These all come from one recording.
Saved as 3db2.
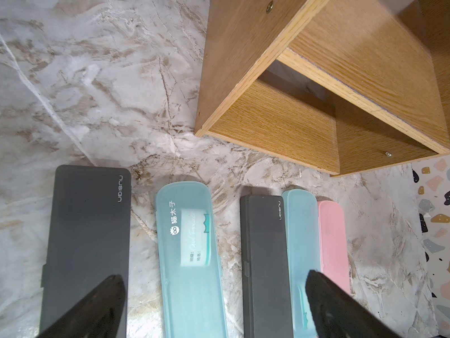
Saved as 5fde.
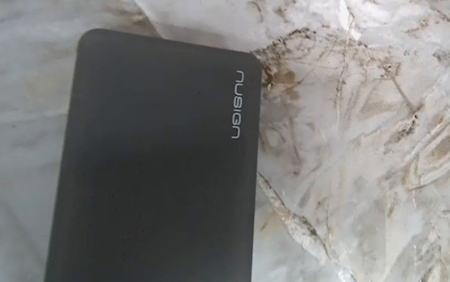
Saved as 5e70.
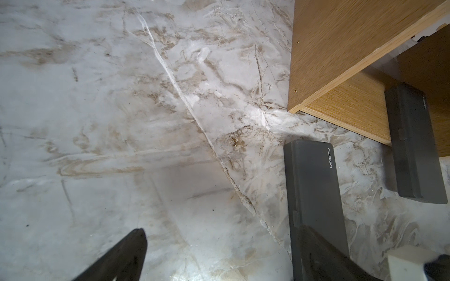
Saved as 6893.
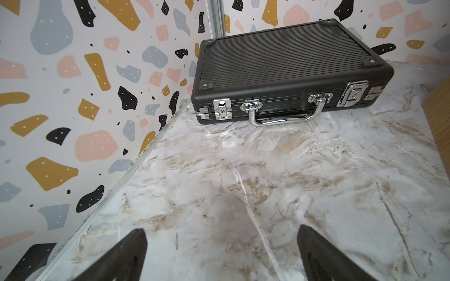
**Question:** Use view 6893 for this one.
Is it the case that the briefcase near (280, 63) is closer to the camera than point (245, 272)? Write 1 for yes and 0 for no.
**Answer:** 0

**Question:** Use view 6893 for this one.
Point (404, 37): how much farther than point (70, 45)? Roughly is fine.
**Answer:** approx. 10 cm

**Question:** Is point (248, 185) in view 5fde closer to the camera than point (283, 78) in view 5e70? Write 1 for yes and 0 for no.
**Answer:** 1

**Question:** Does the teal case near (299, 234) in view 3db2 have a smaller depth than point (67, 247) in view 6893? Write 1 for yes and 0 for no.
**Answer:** 0

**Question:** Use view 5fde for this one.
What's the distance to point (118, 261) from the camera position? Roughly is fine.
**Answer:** approx. 15 cm

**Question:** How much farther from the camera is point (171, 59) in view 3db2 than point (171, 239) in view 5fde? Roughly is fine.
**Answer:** 14 cm

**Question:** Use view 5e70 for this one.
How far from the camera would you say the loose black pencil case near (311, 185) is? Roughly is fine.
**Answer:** approx. 21 cm

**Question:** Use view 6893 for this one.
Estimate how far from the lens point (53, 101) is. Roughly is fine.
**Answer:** approx. 21 cm

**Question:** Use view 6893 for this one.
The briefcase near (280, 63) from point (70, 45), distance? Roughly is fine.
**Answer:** approx. 30 cm

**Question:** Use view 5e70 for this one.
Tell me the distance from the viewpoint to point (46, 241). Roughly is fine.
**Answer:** approx. 14 cm

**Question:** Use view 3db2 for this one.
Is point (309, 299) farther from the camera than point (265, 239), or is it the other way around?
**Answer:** point (265, 239)

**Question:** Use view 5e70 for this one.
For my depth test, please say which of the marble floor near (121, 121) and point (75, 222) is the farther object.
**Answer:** the marble floor near (121, 121)

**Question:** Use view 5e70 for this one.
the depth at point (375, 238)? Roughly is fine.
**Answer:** approx. 25 cm

